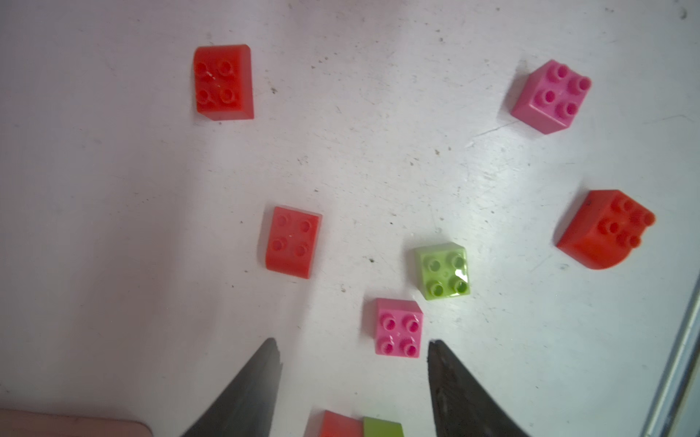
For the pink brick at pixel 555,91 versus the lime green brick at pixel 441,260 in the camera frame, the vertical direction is up.
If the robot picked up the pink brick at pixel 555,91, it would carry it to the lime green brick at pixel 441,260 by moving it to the left in the frame.
